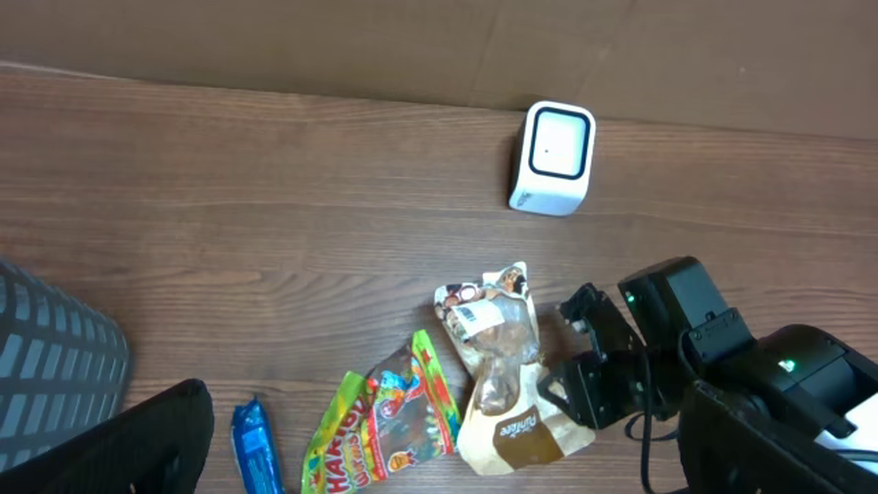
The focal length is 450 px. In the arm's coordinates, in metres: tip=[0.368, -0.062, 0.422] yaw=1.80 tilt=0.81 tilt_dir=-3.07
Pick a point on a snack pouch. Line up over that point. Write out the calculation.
Snack pouch: pixel (388, 427)
Where the gripper would land: (376, 406)
Gap right in the picture ≈ 0.013 m
Gap up in the picture ≈ -0.019 m
Picture right, in the arm's axes = (cos(yaw), sin(yaw)) = (cos(1.80), sin(1.80)) = (-0.227, 0.974)
Picture up, in the arm's axes = (-sin(yaw), cos(yaw)) = (-0.974, -0.227)
Move = gap right × picture right + gap up × picture up = 0.013 × (-0.227, 0.974) + (-0.019) × (-0.974, -0.227) = (0.016, 0.017) m
Goal = tip + move = (0.368, -0.062) + (0.016, 0.017) = (0.384, -0.045) m
Length of the move = √(0.016² + 0.017²) = 0.023 m
Lined up before the move (within 0.02 m)? 0.023 ≥ 0.02, so no
